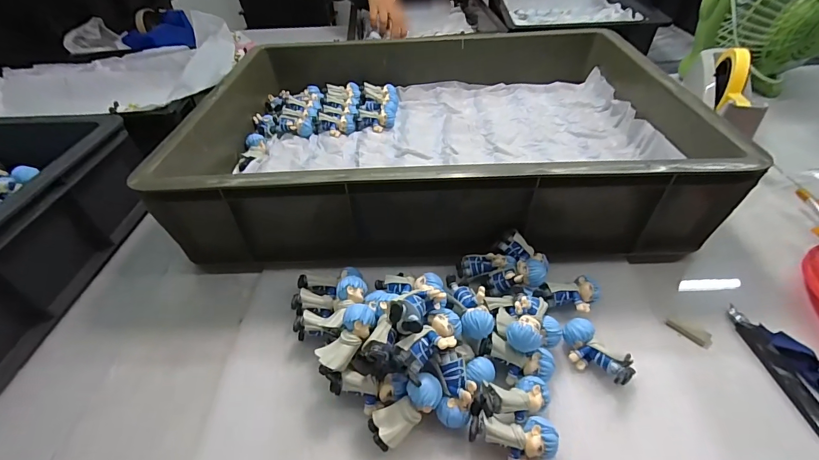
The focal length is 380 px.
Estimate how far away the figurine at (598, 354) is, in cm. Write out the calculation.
Edge pixels: (564, 326), (629, 380)
True span: about 7.4 cm
Span in pixels = sqrt((629 - 564)^2 + (380 - 326)^2) = 85 px
Distance = focal length * true span / span in pixels = 380 * 7.4 / 85 = 33.1 cm
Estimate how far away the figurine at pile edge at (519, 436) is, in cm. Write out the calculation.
Edge pixels: (468, 435), (559, 439)
True span: about 6.7 cm
Span in pixels = sqrt((559 - 468)^2 + (439 - 435)^2) = 91 px
Distance = focal length * true span / span in pixels = 380 * 6.7 / 91 = 28.0 cm
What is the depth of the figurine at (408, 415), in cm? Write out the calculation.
Edge pixels: (373, 440), (438, 380)
True span: about 6.7 cm
Span in pixels = sqrt((438 - 373)^2 + (440 - 380)^2) = 88 px
Distance = focal length * true span / span in pixels = 380 * 6.7 / 88 = 28.9 cm
